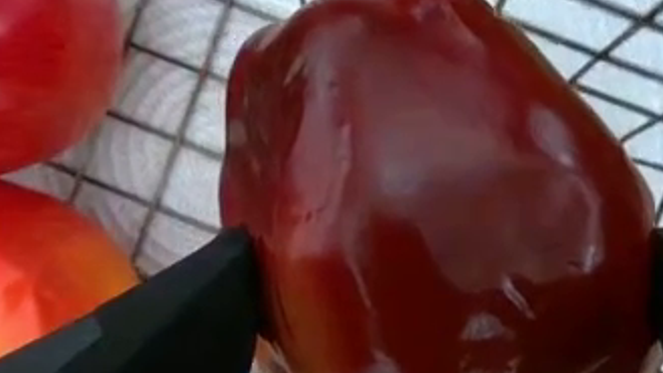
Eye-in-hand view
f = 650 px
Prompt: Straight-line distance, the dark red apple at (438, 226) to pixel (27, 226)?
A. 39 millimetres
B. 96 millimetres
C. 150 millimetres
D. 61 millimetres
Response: C. 150 millimetres

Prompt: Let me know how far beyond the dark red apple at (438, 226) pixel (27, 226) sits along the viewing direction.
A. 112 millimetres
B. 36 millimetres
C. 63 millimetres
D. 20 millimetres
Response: A. 112 millimetres

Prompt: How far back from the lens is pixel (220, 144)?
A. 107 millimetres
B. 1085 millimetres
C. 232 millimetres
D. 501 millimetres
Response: C. 232 millimetres

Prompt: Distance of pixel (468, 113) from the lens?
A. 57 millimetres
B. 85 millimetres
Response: B. 85 millimetres

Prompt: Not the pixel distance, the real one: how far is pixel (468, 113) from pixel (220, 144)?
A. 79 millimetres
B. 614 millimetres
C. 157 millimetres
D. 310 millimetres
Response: C. 157 millimetres

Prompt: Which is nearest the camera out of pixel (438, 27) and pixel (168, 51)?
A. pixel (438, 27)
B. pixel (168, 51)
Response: A. pixel (438, 27)

